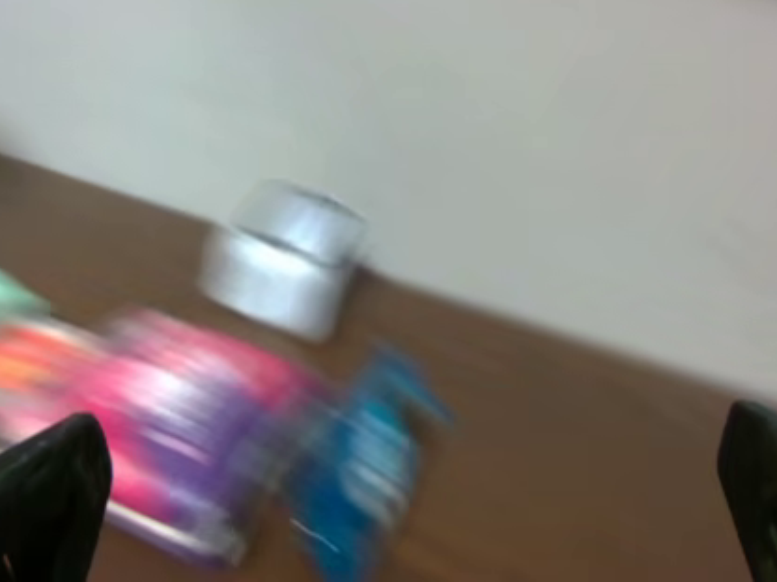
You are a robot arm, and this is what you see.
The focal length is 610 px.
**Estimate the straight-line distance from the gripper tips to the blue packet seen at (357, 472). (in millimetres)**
304

